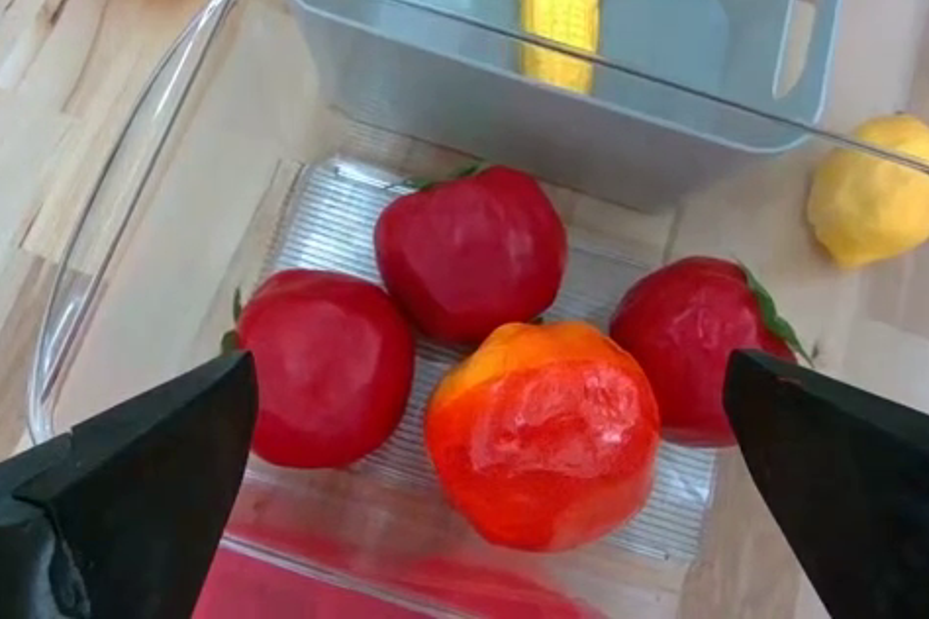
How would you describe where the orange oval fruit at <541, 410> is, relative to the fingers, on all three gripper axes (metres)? Right: 0.021 metres, down: 0.045 metres and forward: 0.063 metres
